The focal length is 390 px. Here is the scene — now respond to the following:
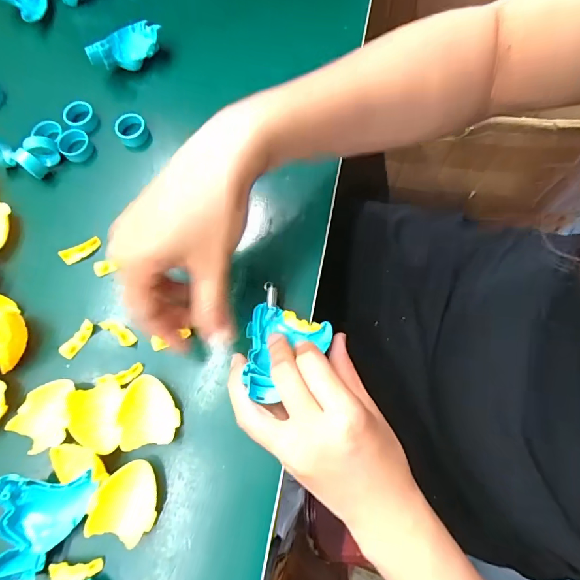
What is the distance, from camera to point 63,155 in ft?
1.075

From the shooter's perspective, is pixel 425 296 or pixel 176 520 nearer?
pixel 176 520

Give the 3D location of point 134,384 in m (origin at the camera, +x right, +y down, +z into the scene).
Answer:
(-0.105, 0.064, 0.263)

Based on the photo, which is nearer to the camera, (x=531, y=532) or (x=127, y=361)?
(x=127, y=361)

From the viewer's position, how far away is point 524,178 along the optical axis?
0.544 m

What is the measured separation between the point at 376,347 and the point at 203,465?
19.5 centimetres

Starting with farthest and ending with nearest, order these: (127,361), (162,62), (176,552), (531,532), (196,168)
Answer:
(162,62), (531,532), (127,361), (176,552), (196,168)

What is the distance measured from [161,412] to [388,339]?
220 mm

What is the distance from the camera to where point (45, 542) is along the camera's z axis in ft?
0.793

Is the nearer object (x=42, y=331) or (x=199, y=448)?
(x=199, y=448)

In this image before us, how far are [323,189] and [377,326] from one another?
0.492 ft

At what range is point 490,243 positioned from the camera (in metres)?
0.380

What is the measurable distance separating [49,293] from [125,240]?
148 millimetres

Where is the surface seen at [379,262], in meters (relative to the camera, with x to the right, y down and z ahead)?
(0.091, -0.028, 0.394)

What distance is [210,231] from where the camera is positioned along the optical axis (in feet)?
0.680

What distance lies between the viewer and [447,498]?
1.110ft

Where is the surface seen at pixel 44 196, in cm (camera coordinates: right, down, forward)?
(-20.6, -7.8, 32.5)

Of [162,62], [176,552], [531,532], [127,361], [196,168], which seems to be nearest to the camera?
[196,168]

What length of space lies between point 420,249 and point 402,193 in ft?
0.741

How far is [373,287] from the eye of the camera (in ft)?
1.286

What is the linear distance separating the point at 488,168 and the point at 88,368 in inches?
21.35

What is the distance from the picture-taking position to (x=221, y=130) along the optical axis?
205mm

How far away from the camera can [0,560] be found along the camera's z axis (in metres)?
0.231
